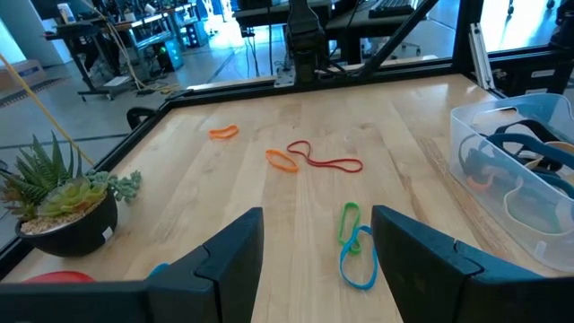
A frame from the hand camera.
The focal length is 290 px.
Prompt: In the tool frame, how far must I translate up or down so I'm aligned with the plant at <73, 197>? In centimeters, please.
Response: down 8.9

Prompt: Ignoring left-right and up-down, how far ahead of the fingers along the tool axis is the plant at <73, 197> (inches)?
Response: 7.5

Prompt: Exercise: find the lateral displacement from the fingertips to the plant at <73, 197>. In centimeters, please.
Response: left 25.2

